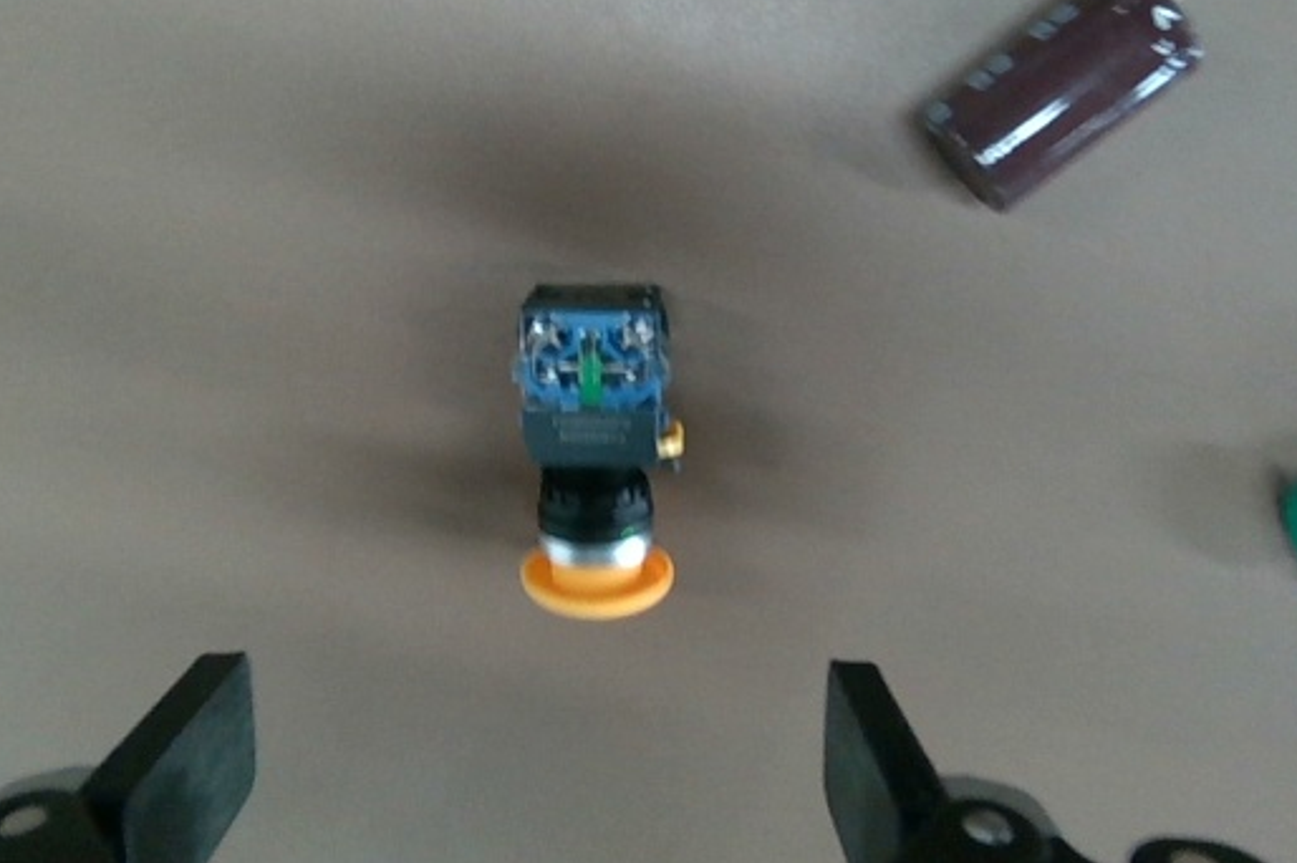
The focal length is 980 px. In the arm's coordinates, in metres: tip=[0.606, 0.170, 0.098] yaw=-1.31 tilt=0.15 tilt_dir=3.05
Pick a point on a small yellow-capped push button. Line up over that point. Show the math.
Small yellow-capped push button: at (591, 594)
Where the gripper would land: (580, 496)
Error right in the picture ≈ 0.002 m
Error up in the picture ≈ -0.026 m
Picture right, in the arm's axes = (cos(yaw), sin(yaw)) = (cos(-1.31), sin(-1.31)) = (0.258, -0.966)
Picture up, in the arm's axes = (-sin(yaw), cos(yaw)) = (0.966, 0.258)
Move = error right × picture right + error up × picture up = 0.002 × (0.258, -0.966) + (-0.026) × (0.966, 0.258) = (-0.025, -0.009) m
Goal = tip + move = (0.606, 0.170) + (-0.025, -0.009) = (0.581, 0.161) m
Distance to move = √((-0.025)² + (-0.009)²) = 0.027 m
Lined up already (within 0.02 m)? 0.027 ≥ 0.02, so no
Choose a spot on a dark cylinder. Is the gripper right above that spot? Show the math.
Dark cylinder: at (1114, 44)
Where the gripper would land: (580, 496)
Error right in the picture ≈ 0.114 m
Error up in the picture ≈ 0.104 m
Picture right, in the arm's axes = (cos(yaw), sin(yaw)) = (cos(-1.31), sin(-1.31)) = (0.258, -0.966)
Picture up, in the arm's axes = (-sin(yaw), cos(yaw)) = (0.966, 0.258)
Move = error right × picture right + error up × picture up = 0.114 × (0.258, -0.966) + 0.104 × (0.966, 0.258) = (0.130, -0.083) m
Goal = tip + move = (0.606, 0.170) + (0.130, -0.083) = (0.736, 0.087) m
Distance to move = √(0.130² + (-0.083)²) = 0.154 m
Lined up (within 0.02 m)? 0.154 ≥ 0.02, so no
